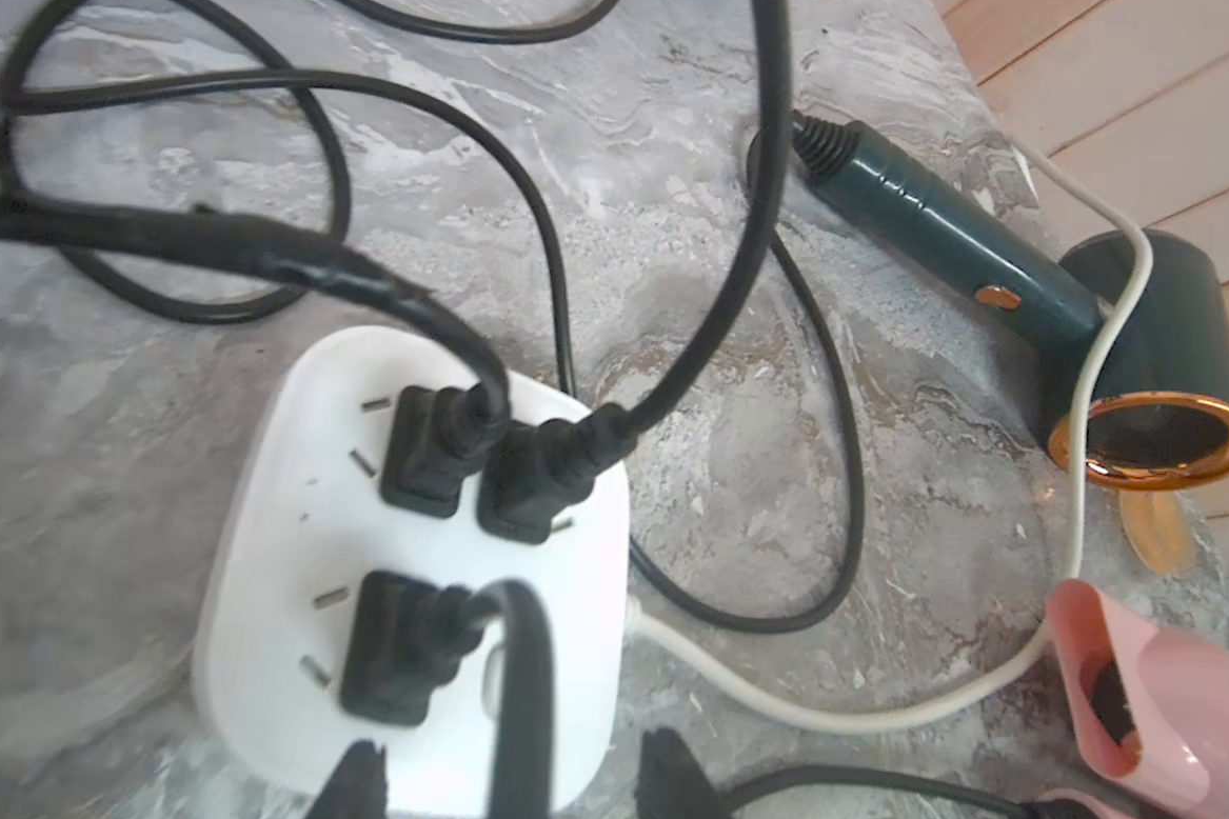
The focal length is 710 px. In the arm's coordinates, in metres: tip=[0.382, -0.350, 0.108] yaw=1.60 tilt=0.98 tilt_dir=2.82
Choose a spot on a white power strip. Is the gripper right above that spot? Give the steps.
White power strip: at (312, 531)
Where the gripper would land: (515, 764)
Offset right in the picture ~ -0.019 m
Offset up in the picture ~ 0.038 m
Picture right, in the arm's axes = (cos(yaw), sin(yaw)) = (cos(1.60), sin(1.60)) = (-0.029, 1.000)
Picture up, in the arm's axes = (-sin(yaw), cos(yaw)) = (-1.000, -0.029)
Move = offset right * picture right + offset up * picture up = -0.019 * (-0.029, 1.000) + 0.038 * (-1.000, -0.029) = (-0.037, -0.020) m
Goal = tip + move = (0.382, -0.350) + (-0.037, -0.020) = (0.345, -0.370) m
Length of the move = sqrt((-0.037)**2 + (-0.020)**2) = 0.042 m
Lined up (within 0.02 m)? 0.042 >= 0.02, so no
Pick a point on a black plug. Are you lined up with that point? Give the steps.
Black plug: at (417, 627)
Where the gripper would land: (515, 764)
Offset right in the picture ~ 0.001 m
Offset up in the picture ~ 0.020 m
Picture right, in the arm's axes = (cos(yaw), sin(yaw)) = (cos(1.60), sin(1.60)) = (-0.029, 1.000)
Picture up, in the arm's axes = (-sin(yaw), cos(yaw)) = (-1.000, -0.029)
Move = offset right * picture right + offset up * picture up = 0.001 * (-0.029, 1.000) + 0.020 * (-1.000, -0.029) = (-0.020, 0.000) m
Goal = tip + move = (0.382, -0.350) + (-0.020, 0.000) = (0.362, -0.350) m
Length of the move = sqrt((-0.020)**2 + 0.000**2) = 0.02000 m
Lined up (within 0.02 m)? 0.02000 >= 0.02, so no
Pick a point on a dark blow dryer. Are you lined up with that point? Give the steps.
Dark blow dryer: at (1175, 435)
Where the gripper would land: (515, 764)
Offset right in the picture ~ 0.374 m
Offset up in the picture ~ 0.116 m
Picture right, in the arm's axes = (cos(yaw), sin(yaw)) = (cos(1.60), sin(1.60)) = (-0.029, 1.000)
Picture up, in the arm's axes = (-sin(yaw), cos(yaw)) = (-1.000, -0.029)
Move = offset right * picture right + offset up * picture up = 0.374 * (-0.029, 1.000) + 0.116 * (-1.000, -0.029) = (-0.127, 0.371) m
Goal = tip + move = (0.382, -0.350) + (-0.127, 0.371) = (0.255, 0.021) m
Length of the move = sqrt((-0.127)**2 + 0.371**2) = 0.392 m
Lined up (within 0.02 m)? 0.392 >= 0.02, so no
